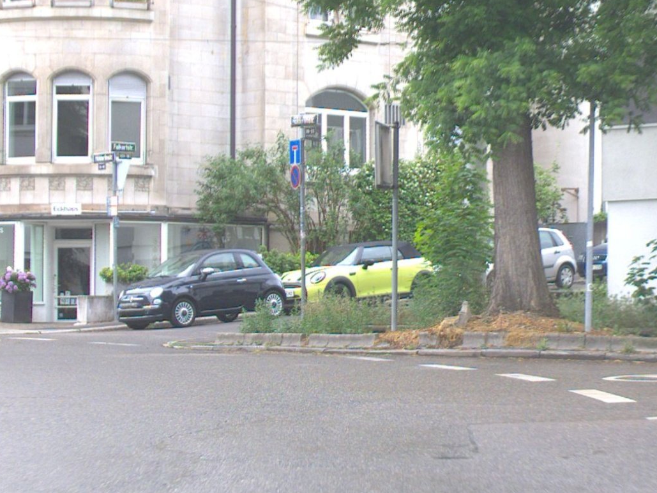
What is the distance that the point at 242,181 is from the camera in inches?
1944

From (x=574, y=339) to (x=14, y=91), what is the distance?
85.4 feet

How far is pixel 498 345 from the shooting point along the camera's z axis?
27439 millimetres

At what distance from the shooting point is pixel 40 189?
50.2 meters

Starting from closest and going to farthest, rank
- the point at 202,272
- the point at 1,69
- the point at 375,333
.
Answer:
the point at 375,333 → the point at 202,272 → the point at 1,69

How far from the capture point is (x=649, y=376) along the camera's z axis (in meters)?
21.4

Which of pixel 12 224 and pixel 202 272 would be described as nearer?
pixel 202 272

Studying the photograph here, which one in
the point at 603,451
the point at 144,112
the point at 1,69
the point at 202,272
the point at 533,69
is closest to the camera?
the point at 603,451

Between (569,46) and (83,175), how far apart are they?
79.7 ft

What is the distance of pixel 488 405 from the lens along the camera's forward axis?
17976mm

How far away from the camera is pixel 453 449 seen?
14633 mm

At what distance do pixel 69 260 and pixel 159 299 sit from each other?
8.10 metres

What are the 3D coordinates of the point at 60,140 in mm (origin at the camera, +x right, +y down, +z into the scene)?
(-6122, -2412, 50019)

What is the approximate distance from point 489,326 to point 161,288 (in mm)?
15449

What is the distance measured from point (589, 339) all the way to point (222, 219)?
2396 centimetres

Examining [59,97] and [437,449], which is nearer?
[437,449]

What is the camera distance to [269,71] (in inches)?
2062

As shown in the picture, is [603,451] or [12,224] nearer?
[603,451]

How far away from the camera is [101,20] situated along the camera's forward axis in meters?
50.0

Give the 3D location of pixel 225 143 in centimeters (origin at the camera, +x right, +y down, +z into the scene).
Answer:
(-247, -243, 5211)

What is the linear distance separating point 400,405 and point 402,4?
1069cm

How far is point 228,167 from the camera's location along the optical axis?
50470mm

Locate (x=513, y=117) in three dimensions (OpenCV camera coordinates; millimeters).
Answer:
(2232, -1546, 26364)
